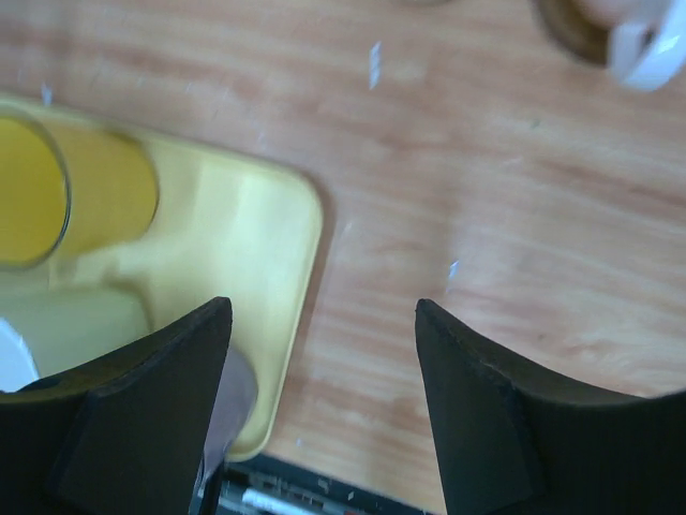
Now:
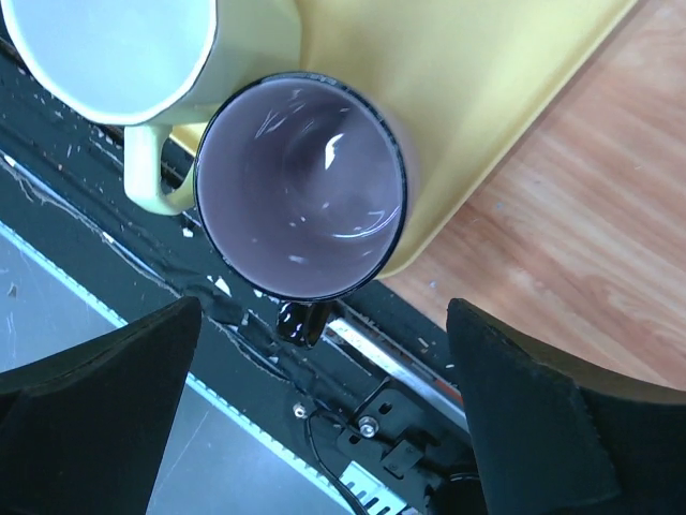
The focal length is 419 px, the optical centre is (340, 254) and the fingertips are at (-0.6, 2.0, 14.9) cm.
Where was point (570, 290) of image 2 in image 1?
[389, 413]
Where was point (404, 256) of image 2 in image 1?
[265, 431]
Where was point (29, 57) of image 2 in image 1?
out of view
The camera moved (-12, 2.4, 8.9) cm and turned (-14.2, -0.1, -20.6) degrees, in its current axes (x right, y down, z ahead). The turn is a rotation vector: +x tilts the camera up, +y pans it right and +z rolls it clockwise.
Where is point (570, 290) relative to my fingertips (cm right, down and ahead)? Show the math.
Match in image 1: (389, 413)
Lens distortion: small
Corrected for the turn = (389, 413) rotated by (14.2, 0.1, 20.6) degrees = (349, 311)
Disparity in x = 349 - 570 = -221 px
Pixels from centre = 349 - 340 = 9 px
Depth = (focal length * move right - pixels from centre * move ahead) / disparity = (419 * (-12) - 9 * 8.9) / (-221) = (-5028 - 80.1) / (-221) = -5108.1 / (-221) = 23.1 cm
Right of the camera: about 12.9 cm
Down from the camera: about 2.0 cm
Offset = (right, down, depth) - fingertips = (12.9, 2.0, 23.1) - (-0.6, 2.0, 14.9) = (13.5, 0.0, 8.2) cm
If I closed now, would that point be between the fingertips? no
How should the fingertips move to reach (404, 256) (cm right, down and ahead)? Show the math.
Match in image 1: (265, 431)
Lens distortion: small
Corrected for the turn = (265, 431) rotated by (14.2, 0.1, 20.6) degrees = (234, 286)
Disparity in x = 234 - 404 = -170 px
Pixels from centre = 234 - 340 = -106 px
Depth = (focal length * move right - pixels from centre * move ahead) / disparity = (419 * (-12) - (-106) * 8.9) / (-170) = (-5028 - (-943.4)) / (-170) = -4084.6 / (-170) = 24.0 cm
Right of the camera = (x - centre x) * depth / focal length = (404 - 340) * 24.0 / 419 = 3.7 cm
Down from the camera = (y - centre y) * depth / focal length = (256 - 254) * 24.0 / 419 = 0.1 cm
Offset = (right, down, depth) - fingertips = (3.7, 0.1, 24.0) - (-0.6, 2.0, 14.9) = (4.3, -1.9, 9.1) cm
If I closed now, would that point be between the fingertips? no
